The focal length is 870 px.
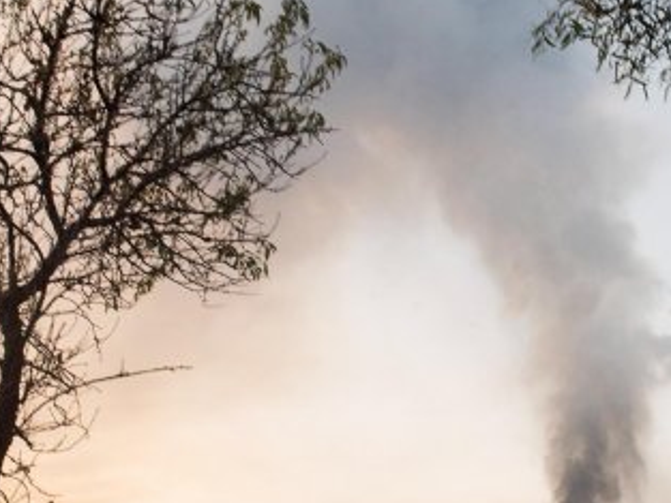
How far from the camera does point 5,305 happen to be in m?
5.72

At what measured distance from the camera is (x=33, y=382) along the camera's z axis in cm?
573

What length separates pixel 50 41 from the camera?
6214mm

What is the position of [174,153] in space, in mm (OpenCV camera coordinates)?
(-1187, -723, 6433)

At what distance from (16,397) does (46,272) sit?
86 centimetres

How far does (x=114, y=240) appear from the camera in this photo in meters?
6.29

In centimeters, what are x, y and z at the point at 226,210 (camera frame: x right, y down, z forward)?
(-83, -31, 660)

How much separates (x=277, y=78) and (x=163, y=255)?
5.26ft

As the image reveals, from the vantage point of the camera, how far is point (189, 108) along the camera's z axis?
6450mm

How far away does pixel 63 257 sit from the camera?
598cm

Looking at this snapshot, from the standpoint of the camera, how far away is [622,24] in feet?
25.1

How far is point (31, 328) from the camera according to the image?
5733 mm

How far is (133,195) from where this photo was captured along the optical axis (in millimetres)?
6191

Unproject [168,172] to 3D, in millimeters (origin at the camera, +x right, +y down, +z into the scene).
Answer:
(-1223, -576, 6377)
